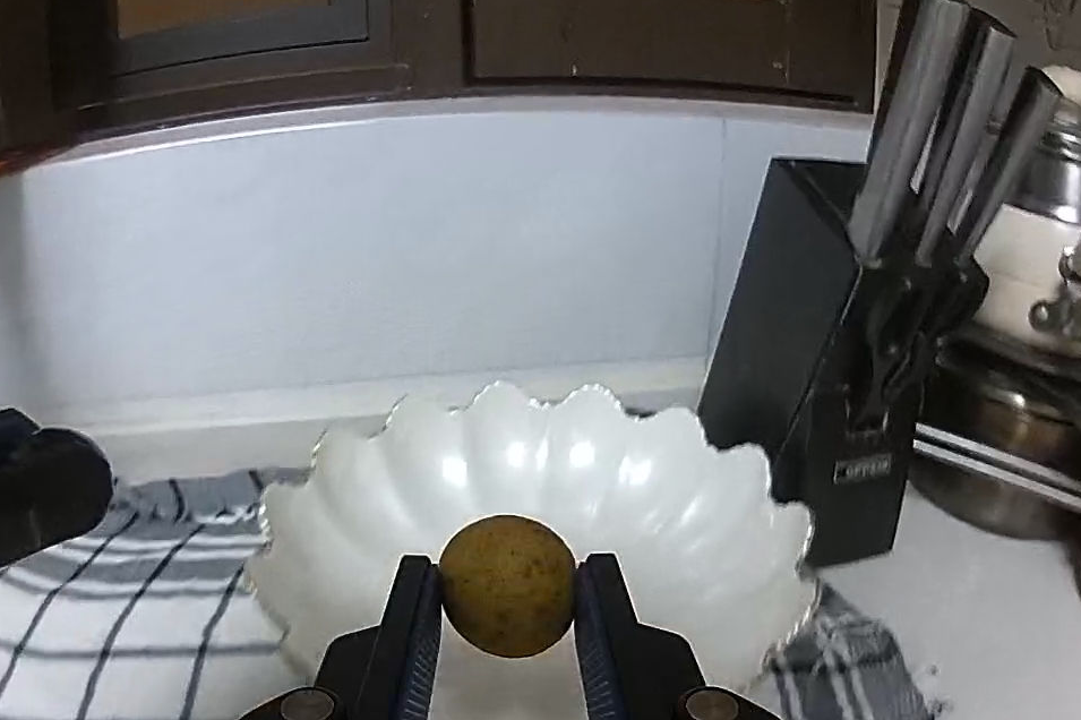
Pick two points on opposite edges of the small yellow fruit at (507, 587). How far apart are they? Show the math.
Physical size ≈ 2.6 cm
Edge pixels: (507, 516), (507, 657)
Size in the image = 657 - 516 = 141 px
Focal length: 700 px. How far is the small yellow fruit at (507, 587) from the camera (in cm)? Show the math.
Distance = focal length * physical size / size in the image = 700 * 2.6 / 141 = 12.9 cm
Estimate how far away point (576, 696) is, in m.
0.308
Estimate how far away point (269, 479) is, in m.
0.481
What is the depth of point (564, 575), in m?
0.120
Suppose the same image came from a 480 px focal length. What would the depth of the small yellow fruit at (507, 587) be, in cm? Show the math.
Distance = focal length * physical size / size in the image = 480 * 2.6 / 141 = 8.9 cm
